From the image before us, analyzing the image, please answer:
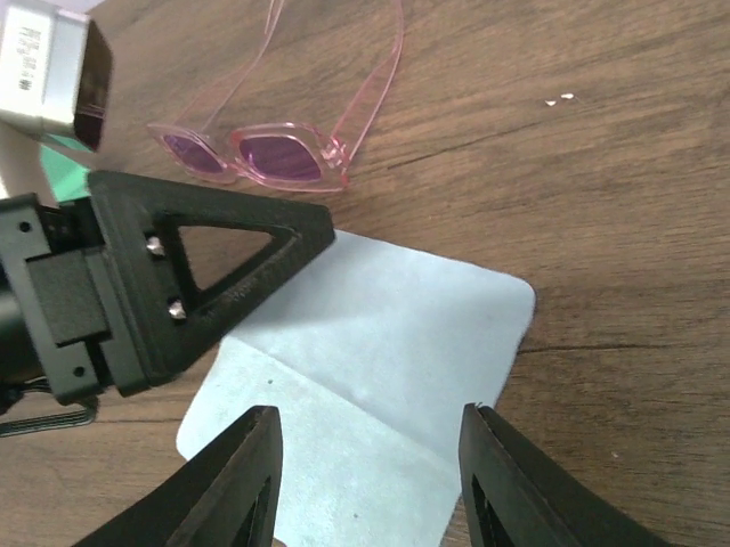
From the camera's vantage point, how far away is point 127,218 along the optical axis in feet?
0.43

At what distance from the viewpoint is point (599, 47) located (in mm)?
203

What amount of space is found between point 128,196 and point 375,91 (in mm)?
172

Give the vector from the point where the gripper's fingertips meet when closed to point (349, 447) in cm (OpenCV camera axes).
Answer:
(-0.7, 3.7, 8.7)

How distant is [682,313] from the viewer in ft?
0.48

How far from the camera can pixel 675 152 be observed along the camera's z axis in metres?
0.17

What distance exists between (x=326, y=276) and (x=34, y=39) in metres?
0.14

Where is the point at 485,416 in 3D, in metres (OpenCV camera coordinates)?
(0.024, 0.028, 0.087)

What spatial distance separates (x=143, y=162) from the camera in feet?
1.16

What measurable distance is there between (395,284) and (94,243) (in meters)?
0.12

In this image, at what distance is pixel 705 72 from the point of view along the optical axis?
0.576 feet

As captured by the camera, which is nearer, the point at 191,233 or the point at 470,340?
the point at 470,340

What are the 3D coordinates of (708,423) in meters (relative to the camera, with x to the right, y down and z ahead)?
(0.105, 0.045, 0.133)

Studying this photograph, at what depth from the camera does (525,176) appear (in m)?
0.19

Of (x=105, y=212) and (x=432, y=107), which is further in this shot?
(x=432, y=107)

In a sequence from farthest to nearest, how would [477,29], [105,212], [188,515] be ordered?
[477,29], [105,212], [188,515]

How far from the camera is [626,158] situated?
17.6 centimetres

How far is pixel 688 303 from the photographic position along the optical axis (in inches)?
5.81

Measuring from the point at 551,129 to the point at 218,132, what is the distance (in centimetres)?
22.8

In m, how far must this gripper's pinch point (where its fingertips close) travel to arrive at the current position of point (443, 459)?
0.08

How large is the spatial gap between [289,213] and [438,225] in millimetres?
74

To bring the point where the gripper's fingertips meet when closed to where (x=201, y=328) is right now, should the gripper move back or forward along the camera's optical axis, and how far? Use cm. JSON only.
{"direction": "forward", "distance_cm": 4.9}

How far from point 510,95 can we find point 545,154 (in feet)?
0.14

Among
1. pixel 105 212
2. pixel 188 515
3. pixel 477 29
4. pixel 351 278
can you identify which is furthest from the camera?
pixel 477 29

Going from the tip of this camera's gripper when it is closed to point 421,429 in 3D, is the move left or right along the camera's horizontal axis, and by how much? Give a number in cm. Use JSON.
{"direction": "right", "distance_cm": 2.1}

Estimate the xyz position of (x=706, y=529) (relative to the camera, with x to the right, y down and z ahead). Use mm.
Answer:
(97, 72, 125)

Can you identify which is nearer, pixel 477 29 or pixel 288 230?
pixel 288 230
